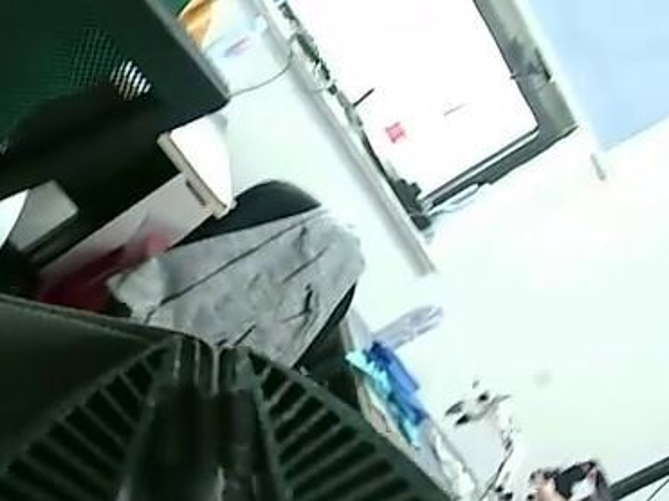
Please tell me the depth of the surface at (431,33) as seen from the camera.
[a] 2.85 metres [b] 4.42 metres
a
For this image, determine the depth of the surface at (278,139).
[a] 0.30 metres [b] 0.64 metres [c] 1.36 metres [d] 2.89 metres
d
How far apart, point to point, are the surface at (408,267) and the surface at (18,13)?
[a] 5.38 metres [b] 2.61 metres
b
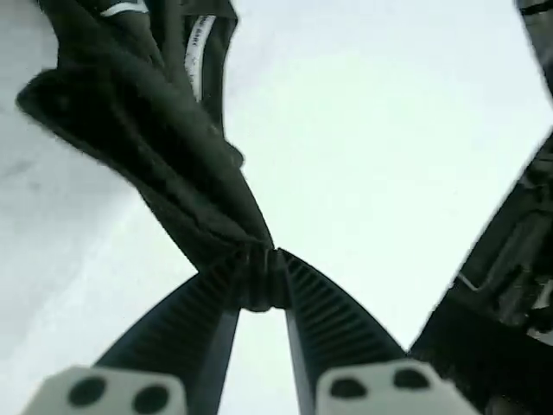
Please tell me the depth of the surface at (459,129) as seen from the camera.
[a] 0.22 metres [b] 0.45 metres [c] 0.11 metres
b
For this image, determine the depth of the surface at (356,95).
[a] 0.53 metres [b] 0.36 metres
b
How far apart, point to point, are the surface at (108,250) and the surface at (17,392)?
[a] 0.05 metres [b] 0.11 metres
b
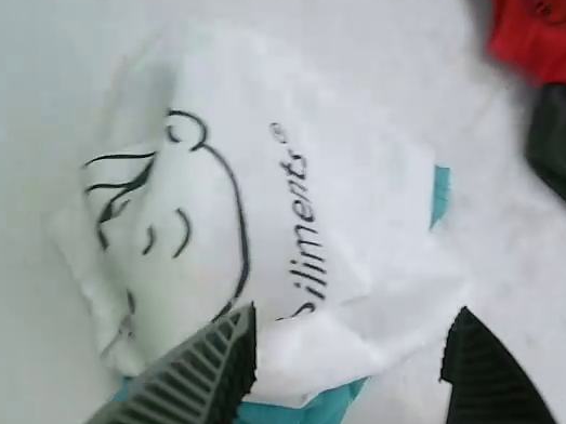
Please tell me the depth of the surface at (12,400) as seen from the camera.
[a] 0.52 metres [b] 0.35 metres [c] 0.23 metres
b
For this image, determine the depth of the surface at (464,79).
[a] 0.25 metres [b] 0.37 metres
a
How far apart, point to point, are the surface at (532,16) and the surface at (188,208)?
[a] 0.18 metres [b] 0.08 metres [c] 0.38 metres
a
